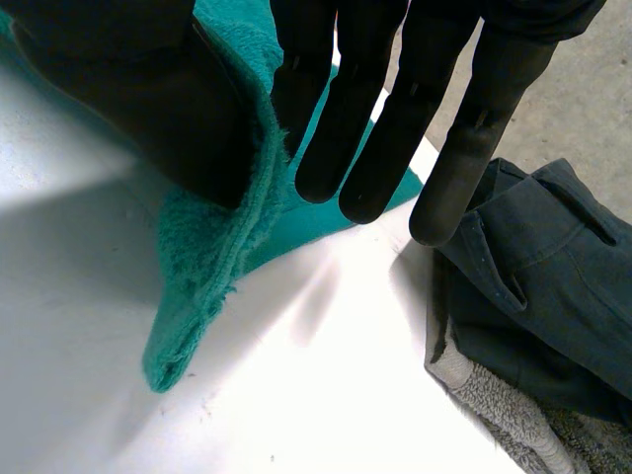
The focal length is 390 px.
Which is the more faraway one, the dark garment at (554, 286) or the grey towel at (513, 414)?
the grey towel
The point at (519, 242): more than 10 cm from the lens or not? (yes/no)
yes
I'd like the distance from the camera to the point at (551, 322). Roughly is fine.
about 19 cm
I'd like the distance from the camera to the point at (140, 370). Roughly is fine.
about 12 cm
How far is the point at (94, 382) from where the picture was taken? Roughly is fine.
about 11 cm
